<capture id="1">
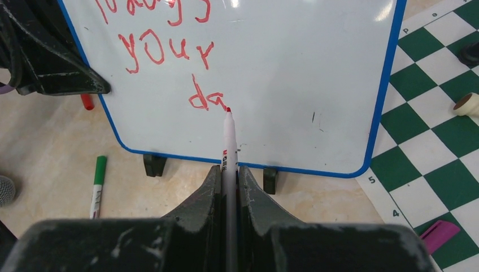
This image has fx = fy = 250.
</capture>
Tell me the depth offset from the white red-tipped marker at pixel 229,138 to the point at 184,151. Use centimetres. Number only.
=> 13.1
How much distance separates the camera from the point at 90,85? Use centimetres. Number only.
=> 27.3
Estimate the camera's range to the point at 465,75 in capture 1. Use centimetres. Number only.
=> 26.0
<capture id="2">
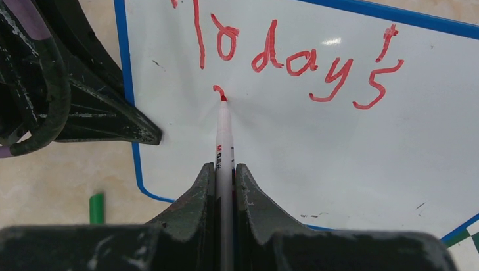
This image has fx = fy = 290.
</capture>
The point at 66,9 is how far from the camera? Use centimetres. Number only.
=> 16.8
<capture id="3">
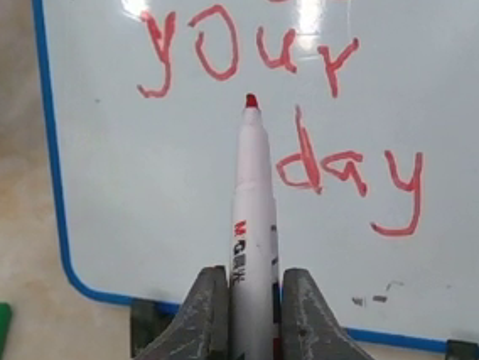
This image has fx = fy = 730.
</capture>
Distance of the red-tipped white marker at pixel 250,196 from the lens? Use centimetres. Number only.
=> 15.4
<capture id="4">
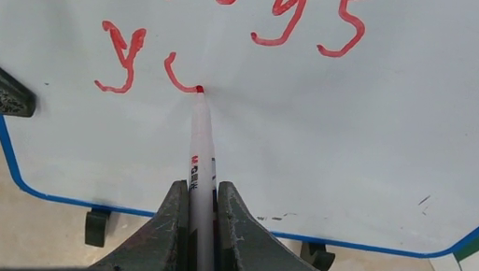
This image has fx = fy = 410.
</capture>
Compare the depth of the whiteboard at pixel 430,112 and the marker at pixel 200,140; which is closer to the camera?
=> marker
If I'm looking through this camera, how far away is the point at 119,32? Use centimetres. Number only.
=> 16.4
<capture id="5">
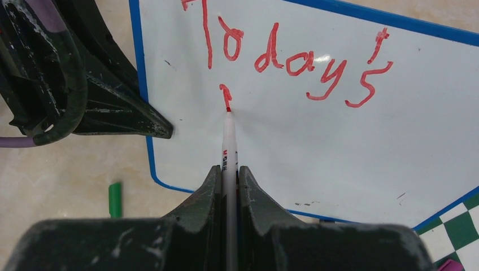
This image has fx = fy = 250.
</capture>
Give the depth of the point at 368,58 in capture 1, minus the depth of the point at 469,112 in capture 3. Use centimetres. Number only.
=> -10.2
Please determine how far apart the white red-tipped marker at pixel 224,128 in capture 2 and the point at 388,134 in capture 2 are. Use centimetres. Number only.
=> 11.3
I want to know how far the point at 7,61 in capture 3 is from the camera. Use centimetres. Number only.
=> 55.0
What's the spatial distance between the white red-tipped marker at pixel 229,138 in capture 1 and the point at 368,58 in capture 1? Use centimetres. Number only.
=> 12.0
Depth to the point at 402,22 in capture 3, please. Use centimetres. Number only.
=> 28.3
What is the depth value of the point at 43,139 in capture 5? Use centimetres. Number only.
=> 14.7
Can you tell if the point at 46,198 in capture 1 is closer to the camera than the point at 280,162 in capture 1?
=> no
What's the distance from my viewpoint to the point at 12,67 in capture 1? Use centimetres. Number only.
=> 23.9
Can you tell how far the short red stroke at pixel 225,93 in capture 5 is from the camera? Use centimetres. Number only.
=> 17.6
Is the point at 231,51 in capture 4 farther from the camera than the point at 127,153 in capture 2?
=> no
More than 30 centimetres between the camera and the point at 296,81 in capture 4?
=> no
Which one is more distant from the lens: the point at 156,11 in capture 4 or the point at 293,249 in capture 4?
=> point at 293,249 in capture 4
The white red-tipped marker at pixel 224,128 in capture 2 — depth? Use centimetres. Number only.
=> 16.2
